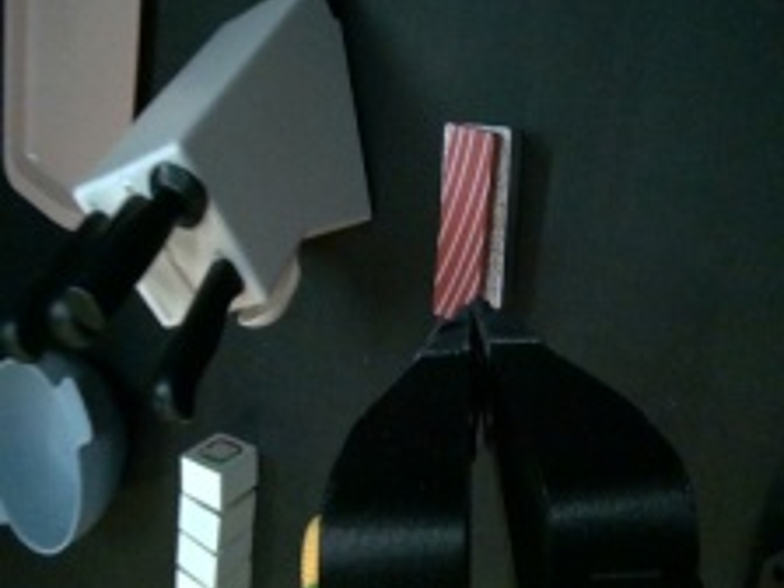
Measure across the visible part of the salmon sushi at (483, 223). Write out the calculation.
Real size ~ 3.4 cm
Opposite edges: (441, 220), (507, 225)
Size in the image = sqrt((507 - 441)**2 + (225 - 220)**2) = 66 px
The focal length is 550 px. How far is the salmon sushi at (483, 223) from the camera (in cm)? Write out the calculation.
Distance from the camera = focal length * real size / size in the image = 550 * 3.4 / 66 = 28.3 cm
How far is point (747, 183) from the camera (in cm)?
25.3
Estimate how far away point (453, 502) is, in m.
0.072
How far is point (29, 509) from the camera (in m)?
0.427
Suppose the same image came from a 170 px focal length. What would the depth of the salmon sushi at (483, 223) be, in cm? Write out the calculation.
Distance from the camera = focal length * real size / size in the image = 170 * 3.4 / 66 = 8.8 cm
